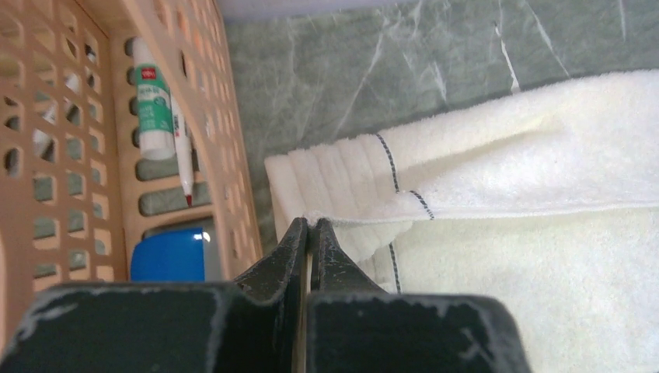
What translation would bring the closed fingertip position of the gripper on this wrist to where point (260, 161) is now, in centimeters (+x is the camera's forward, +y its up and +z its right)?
(8.0, 3.6, -4.0)

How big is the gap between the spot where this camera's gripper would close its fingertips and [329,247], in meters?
0.041

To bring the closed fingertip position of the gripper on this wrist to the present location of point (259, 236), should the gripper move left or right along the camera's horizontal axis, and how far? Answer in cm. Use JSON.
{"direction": "left", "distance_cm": 3.8}

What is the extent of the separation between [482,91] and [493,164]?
0.062 m

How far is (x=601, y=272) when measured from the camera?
0.219 metres

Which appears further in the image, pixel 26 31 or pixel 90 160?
pixel 90 160

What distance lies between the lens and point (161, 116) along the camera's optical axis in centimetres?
21.1

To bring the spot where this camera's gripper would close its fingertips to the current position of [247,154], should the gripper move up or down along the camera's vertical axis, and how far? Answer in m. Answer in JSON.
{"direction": "up", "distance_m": 0.041}

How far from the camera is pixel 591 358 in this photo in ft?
0.676

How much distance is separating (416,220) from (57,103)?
0.687 feet

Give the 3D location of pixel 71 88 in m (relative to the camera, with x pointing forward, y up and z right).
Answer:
(0.189, 0.057, -0.146)

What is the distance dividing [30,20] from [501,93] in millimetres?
290

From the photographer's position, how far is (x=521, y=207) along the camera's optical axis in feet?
0.728

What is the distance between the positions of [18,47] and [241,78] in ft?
0.402

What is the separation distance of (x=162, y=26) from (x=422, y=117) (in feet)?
0.605

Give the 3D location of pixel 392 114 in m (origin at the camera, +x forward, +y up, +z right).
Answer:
(0.243, 0.054, 0.047)

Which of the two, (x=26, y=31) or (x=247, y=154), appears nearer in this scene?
(x=26, y=31)

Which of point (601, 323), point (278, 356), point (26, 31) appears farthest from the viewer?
point (601, 323)

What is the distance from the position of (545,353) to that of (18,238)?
0.917 feet

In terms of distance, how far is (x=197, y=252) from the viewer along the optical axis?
0.185 m

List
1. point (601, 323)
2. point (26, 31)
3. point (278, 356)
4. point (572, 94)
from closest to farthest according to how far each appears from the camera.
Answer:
1. point (278, 356)
2. point (26, 31)
3. point (601, 323)
4. point (572, 94)

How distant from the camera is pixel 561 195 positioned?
0.227 meters

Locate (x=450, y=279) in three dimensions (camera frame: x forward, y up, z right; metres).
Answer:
(0.216, -0.059, 0.079)

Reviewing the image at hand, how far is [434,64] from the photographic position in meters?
0.255

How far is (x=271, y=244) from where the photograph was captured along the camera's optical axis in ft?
0.708

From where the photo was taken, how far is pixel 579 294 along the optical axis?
0.708ft
